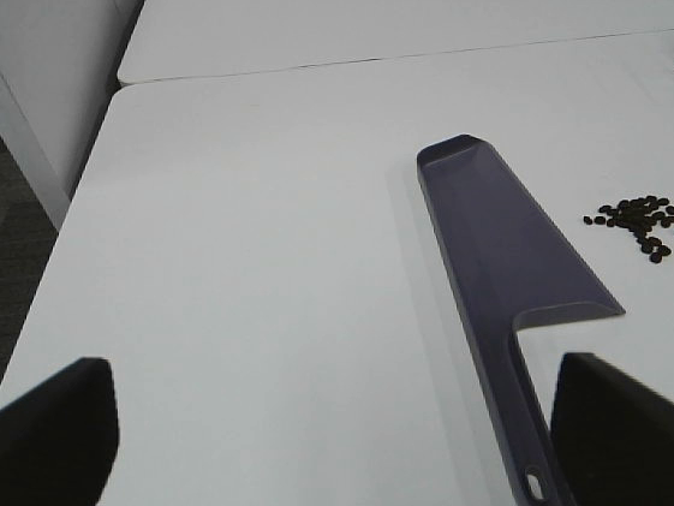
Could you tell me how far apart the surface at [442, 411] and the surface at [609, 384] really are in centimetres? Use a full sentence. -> The distance of the surface at [442, 411] from the surface at [609, 384] is about 31.1 cm.
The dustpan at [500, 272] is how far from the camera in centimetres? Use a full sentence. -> The dustpan at [500, 272] has a depth from the camera of 47.5 cm.
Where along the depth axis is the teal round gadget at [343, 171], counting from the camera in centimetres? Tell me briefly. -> I don't see a teal round gadget.
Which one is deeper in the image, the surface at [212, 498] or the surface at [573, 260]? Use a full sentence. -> Between the surface at [573, 260] and the surface at [212, 498], the one lying at greater depth is the surface at [573, 260].
